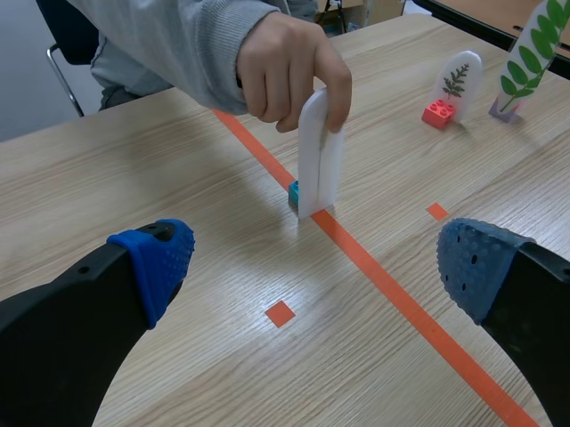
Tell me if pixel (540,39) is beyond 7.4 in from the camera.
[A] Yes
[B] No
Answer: [A]
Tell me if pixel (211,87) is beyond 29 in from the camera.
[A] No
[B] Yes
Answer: [A]
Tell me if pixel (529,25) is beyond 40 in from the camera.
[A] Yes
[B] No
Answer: [B]
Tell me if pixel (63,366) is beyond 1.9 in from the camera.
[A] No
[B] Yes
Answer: [B]
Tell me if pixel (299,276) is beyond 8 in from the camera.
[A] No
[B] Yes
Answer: [B]
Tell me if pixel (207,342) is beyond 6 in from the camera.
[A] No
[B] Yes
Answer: [B]
